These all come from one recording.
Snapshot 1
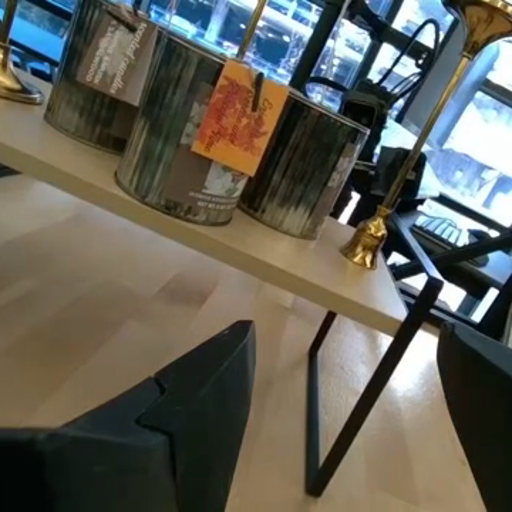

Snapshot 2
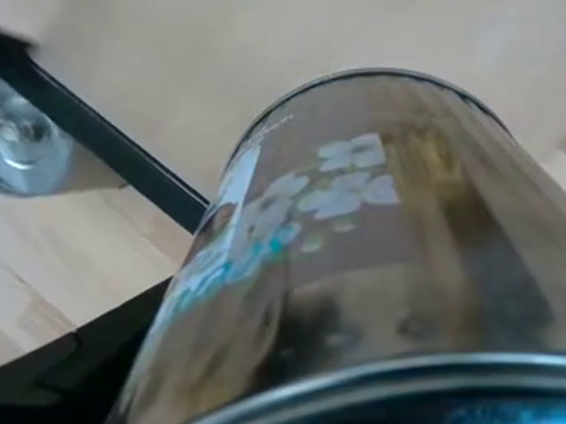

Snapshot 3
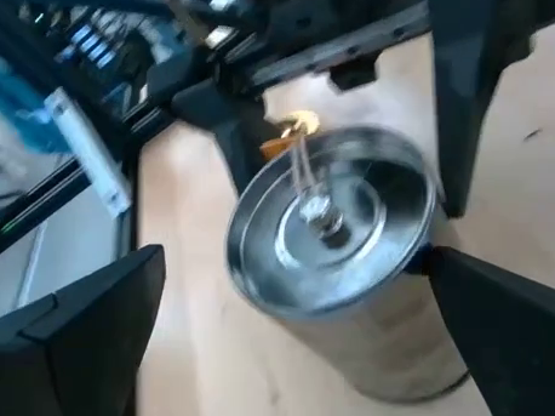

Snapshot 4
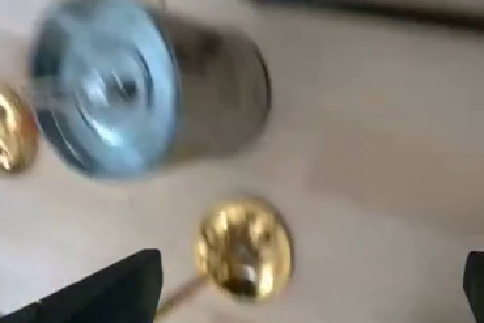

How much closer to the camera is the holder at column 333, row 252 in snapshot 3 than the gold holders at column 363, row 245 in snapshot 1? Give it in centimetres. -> 23.9 cm
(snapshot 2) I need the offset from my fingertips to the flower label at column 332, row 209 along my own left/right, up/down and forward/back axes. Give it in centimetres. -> left by 1.2 cm, up by 3.0 cm, back by 2.9 cm
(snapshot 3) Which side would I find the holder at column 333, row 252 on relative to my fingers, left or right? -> right
